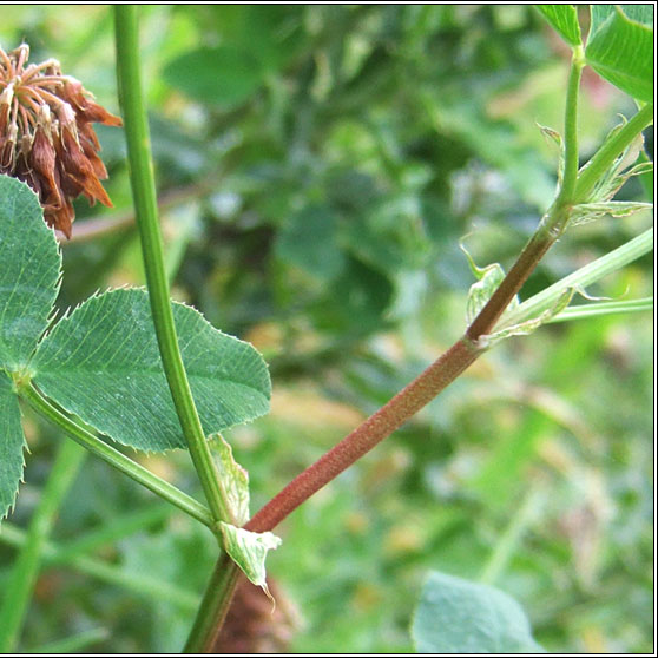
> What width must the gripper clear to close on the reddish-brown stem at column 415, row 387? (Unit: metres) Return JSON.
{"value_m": 0.002}
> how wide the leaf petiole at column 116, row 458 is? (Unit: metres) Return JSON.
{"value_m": 0.001}
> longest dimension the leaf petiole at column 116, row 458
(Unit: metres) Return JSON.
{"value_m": 0.018}
